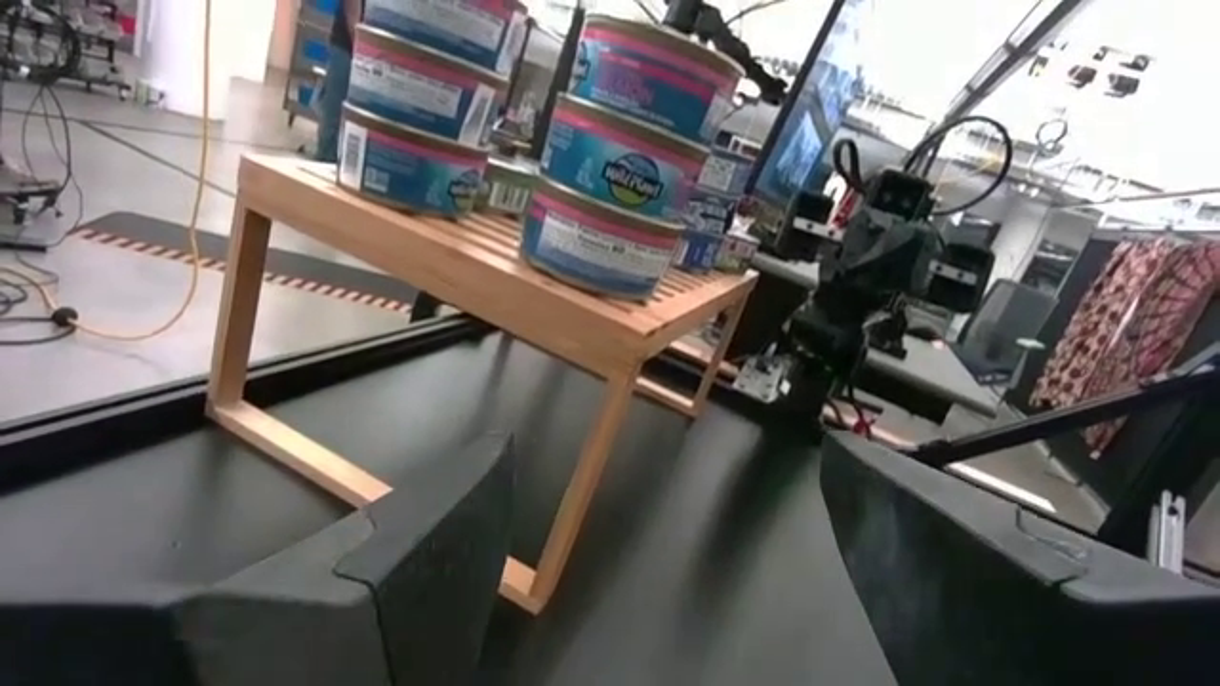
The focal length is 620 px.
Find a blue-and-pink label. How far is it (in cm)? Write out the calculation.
Pixel: (633, 77)
Edges: (576, 55), (728, 113)
Size in pixels = √((728 - 576)² + (113 - 55)²) = 163 px
Physical size ≈ 7.8 cm
Distance = focal length · physical size / size in pixels = 620 · 7.8 / 163 = 29.7 cm
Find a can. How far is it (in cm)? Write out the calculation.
Pixel: (412, 170)
Edges: (341, 146), (477, 191)
Size in pixels = √((477 - 341)² + (191 - 146)²) = 143 px
Physical size ≈ 7.5 cm
Distance = focal length · physical size / size in pixels = 620 · 7.5 / 143 = 32.5 cm
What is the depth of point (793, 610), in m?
0.409
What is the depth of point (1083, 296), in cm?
465.3
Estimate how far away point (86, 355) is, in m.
1.924
